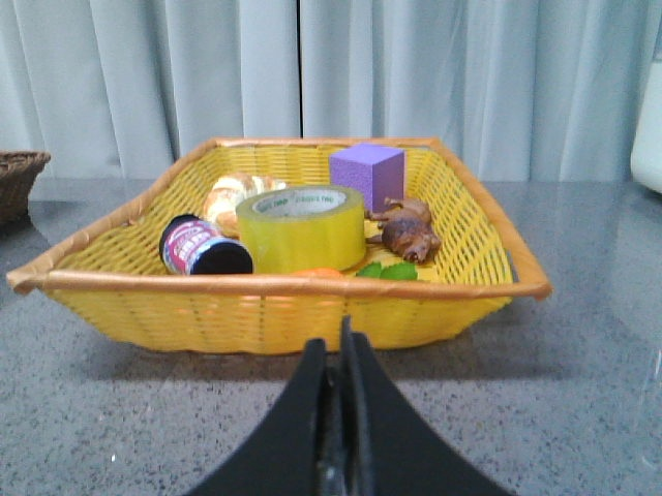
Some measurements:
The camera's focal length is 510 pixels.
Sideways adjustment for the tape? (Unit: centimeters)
Left 2.8 cm.
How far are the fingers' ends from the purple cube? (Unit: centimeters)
Roughly 41.5 cm.
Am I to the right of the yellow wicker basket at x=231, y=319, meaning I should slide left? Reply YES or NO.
YES.
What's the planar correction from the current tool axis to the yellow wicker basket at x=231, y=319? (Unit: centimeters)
Left 5.8 cm, then down 7.2 cm.
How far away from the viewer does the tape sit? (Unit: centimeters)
Roughly 39.1 cm.
